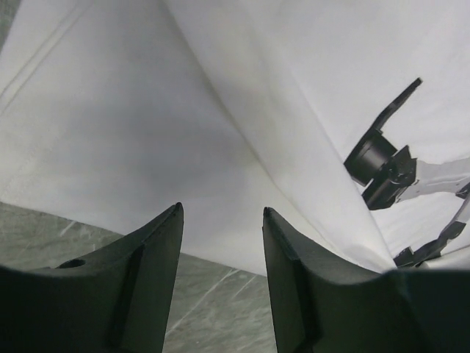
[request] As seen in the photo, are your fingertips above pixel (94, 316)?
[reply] Yes.
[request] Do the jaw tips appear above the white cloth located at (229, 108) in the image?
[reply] No.
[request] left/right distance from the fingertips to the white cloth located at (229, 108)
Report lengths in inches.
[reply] 0.1 in right.
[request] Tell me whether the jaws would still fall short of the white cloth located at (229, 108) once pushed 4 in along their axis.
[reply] No
